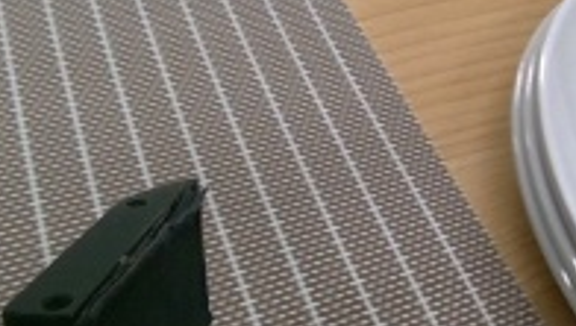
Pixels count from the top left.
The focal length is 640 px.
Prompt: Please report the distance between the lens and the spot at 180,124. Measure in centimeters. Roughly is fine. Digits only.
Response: 18

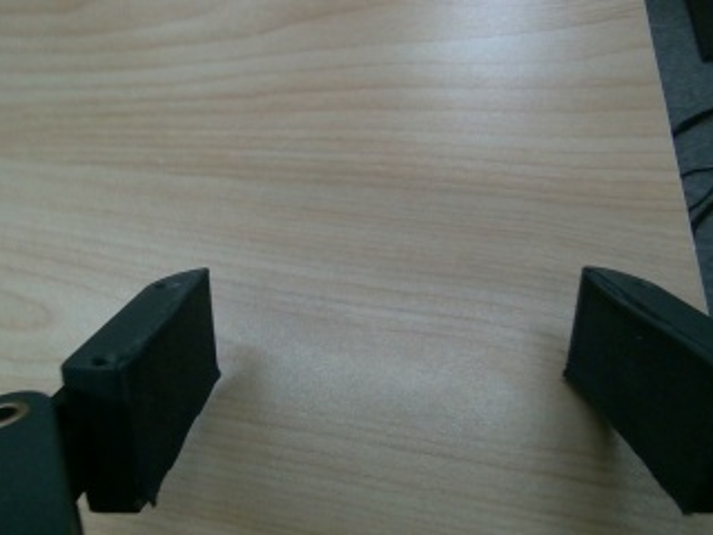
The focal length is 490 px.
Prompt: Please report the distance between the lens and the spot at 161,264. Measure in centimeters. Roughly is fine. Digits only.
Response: 12

